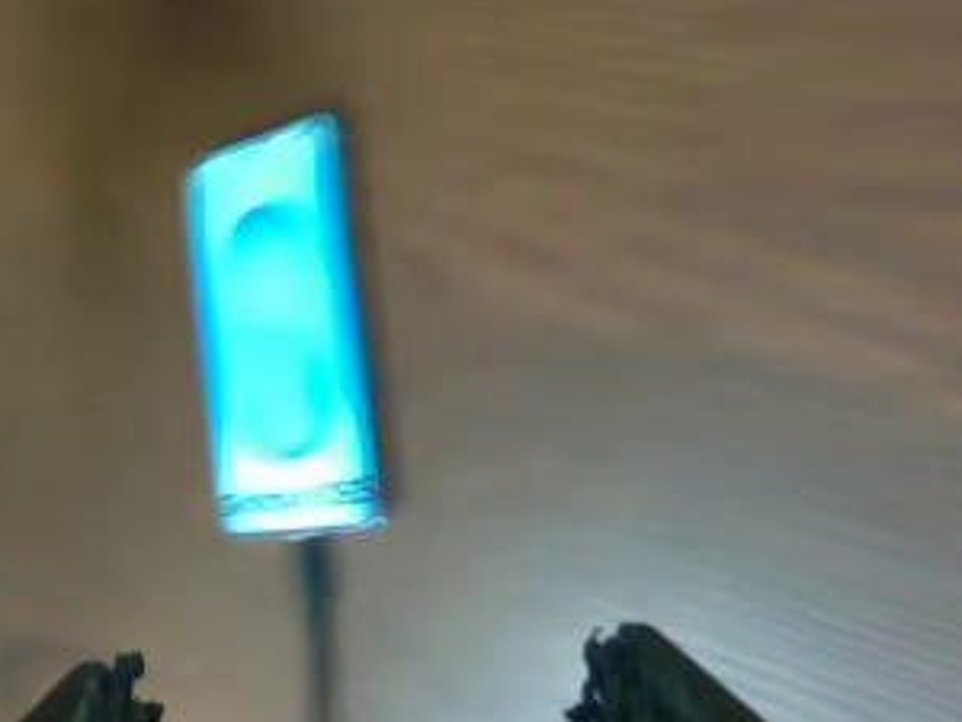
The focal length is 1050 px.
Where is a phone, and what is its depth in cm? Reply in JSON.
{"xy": [264, 190], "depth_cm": 38.3}
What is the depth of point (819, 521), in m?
0.279
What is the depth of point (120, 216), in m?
0.440
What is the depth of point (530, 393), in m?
0.329
